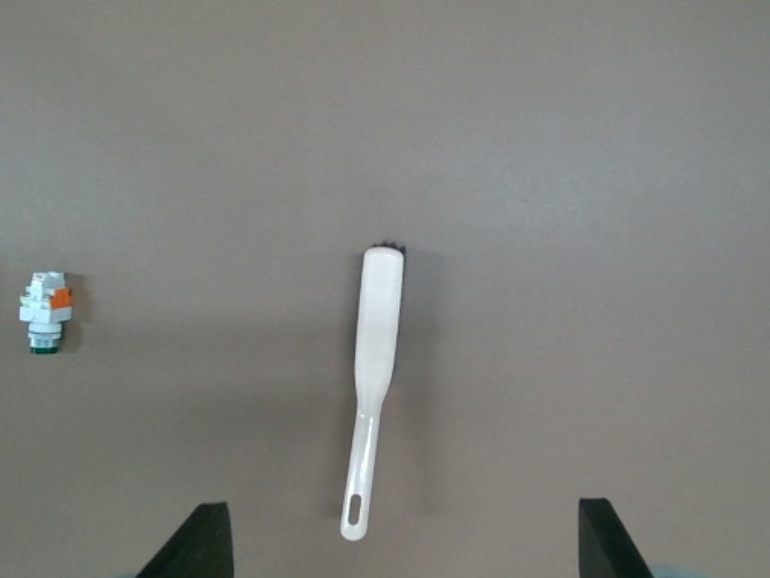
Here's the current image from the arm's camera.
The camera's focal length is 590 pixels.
Q: In the direction the gripper is pointing, how far off is the brush handle at (354, 525)?
A: Looks like 15.0 in.
Q: In the tool frame, what's the up-or-down component of the offset to the brush handle at (354, 525) from the tool axis?
A: Jog 8.1 in down.
